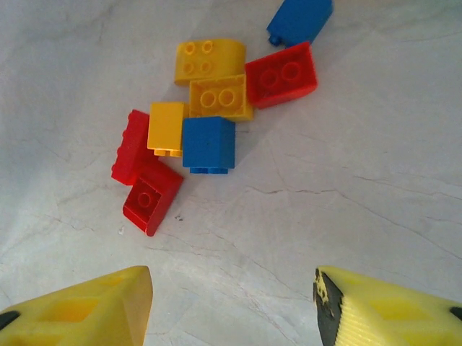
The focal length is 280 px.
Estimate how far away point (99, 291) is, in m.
0.073
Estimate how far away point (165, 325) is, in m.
0.261
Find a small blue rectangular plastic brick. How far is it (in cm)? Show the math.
Position in the image: (209, 137)
Edge pixels: (208, 117), (208, 173)
Size in pixels = 173 - 117 = 56 px
Actual size ≈ 4.2 cm
Depth = focal length · actual size / size in pixels = 280 · 4.2 / 56 = 21.0 cm
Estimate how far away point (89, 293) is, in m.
0.072
